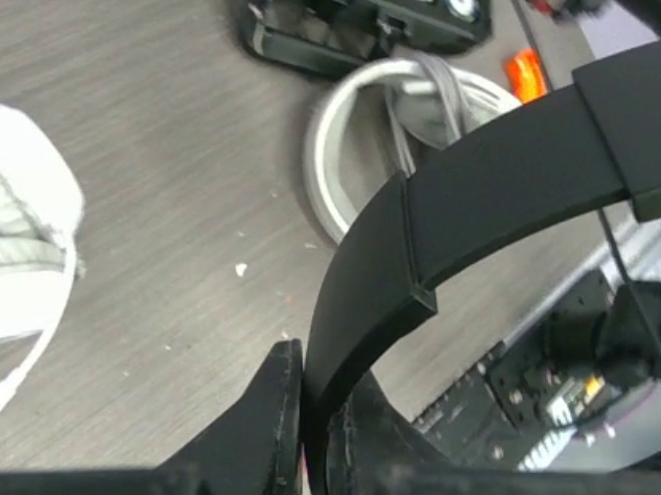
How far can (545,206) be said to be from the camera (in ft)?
0.266

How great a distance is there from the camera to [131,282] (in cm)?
49.0

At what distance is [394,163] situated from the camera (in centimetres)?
62.5

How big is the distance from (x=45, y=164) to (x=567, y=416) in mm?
543

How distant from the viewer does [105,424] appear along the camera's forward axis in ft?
1.531

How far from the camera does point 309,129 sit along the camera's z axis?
54.6cm

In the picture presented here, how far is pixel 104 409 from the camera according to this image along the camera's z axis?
0.467 meters

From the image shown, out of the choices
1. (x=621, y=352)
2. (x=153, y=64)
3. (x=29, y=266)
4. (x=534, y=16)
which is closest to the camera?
(x=29, y=266)

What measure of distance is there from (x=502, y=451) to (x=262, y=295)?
279 millimetres

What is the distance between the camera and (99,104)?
49.8 centimetres

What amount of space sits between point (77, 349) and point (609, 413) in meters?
0.541

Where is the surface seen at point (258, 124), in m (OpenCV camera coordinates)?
(-0.058, -0.099, 0.562)

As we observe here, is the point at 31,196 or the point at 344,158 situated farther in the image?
the point at 344,158

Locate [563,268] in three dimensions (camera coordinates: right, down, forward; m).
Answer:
(0.243, 0.022, 0.720)

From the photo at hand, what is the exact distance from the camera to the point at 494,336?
2.159ft

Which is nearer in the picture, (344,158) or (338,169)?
(338,169)

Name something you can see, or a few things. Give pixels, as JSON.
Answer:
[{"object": "band", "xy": [478, 193]}]

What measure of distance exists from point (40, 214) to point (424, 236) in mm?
336
